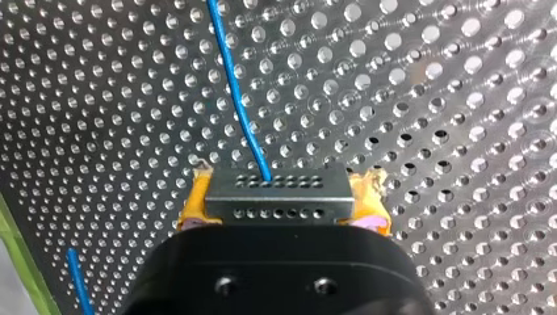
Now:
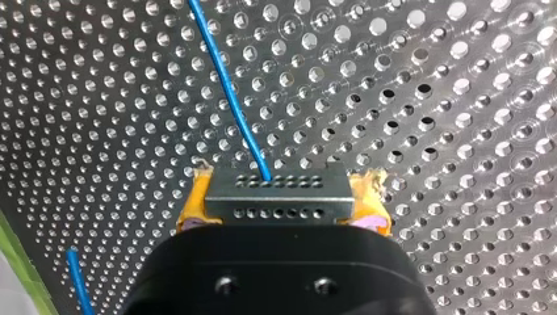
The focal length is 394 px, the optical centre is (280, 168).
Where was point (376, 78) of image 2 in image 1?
[390, 91]
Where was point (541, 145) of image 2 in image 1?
[555, 159]
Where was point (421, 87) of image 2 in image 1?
[434, 100]
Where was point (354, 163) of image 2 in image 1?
hidden
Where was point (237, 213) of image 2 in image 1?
on the gripper
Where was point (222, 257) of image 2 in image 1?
on the gripper
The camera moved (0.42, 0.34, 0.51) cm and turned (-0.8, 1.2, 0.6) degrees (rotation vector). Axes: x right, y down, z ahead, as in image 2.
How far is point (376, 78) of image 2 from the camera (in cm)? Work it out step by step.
In image 1: (390, 91)
Lens distortion: small
With the camera's turn undone = (390, 91) rotated by (0.8, -1.2, -0.6) degrees = (381, 85)
Disparity in y = 85 - 78 = 7 px, too small to triangulate
Estimated depth ~ 26.1 cm
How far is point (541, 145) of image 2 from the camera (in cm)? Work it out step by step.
In image 1: (555, 159)
Lens distortion: small
With the camera's turn undone = (555, 159) rotated by (0.8, -1.2, -0.6) degrees = (543, 151)
Disparity in y = 151 - 145 = 6 px, too small to triangulate
Estimated depth ~ 24.6 cm
